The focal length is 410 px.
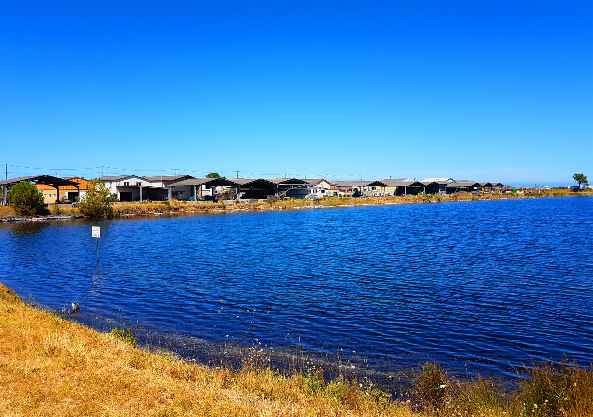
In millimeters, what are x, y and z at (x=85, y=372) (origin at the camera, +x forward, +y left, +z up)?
(7492, 3899, -3022)

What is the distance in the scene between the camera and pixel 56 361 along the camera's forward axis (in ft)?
25.8

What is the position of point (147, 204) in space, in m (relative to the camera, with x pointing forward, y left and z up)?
(68.75, 25.32, 0.70)

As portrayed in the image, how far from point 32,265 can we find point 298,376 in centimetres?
2249

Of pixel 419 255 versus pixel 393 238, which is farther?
pixel 393 238

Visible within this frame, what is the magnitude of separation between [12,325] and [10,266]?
682 inches

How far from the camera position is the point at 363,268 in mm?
22219

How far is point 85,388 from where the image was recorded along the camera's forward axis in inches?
268

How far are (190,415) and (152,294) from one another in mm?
12193

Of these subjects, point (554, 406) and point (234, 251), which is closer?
point (554, 406)

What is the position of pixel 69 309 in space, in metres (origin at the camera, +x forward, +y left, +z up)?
(14.60, 8.17, -3.65)

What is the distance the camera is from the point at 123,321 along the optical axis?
13.4 m

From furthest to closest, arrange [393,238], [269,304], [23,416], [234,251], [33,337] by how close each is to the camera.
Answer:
[393,238] > [234,251] > [269,304] > [33,337] > [23,416]

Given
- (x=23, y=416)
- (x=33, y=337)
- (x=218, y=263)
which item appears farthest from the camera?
(x=218, y=263)

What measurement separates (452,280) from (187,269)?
45.6 feet

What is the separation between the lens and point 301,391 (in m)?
7.47

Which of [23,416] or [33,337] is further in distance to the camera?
[33,337]

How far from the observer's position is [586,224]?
4550cm

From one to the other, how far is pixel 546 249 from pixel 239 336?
24.5 metres

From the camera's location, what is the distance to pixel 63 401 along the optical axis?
248 inches

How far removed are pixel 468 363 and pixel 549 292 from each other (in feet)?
29.3

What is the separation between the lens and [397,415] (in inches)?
260

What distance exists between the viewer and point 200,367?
908 cm
